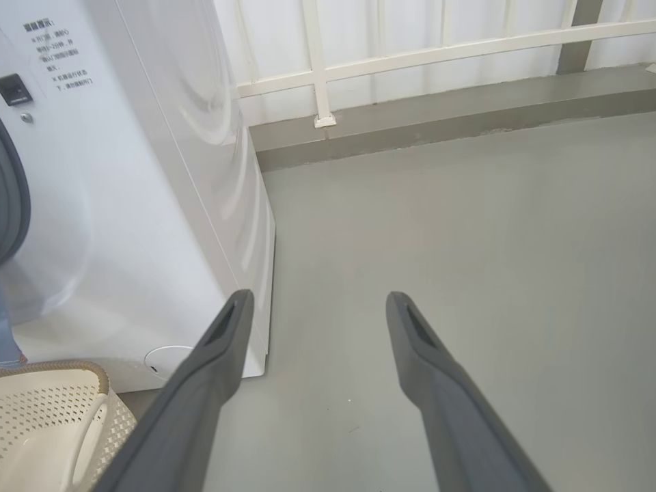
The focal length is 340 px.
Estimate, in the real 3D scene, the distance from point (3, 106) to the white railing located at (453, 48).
986 millimetres
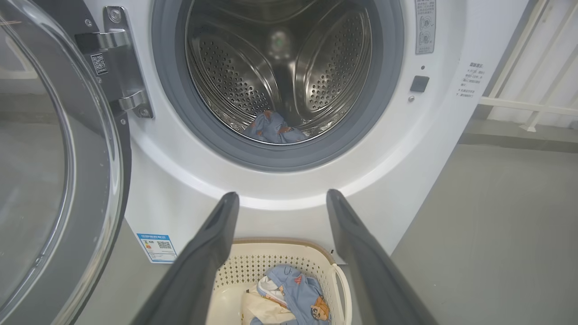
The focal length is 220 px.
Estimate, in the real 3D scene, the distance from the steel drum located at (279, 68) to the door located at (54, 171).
483 millimetres
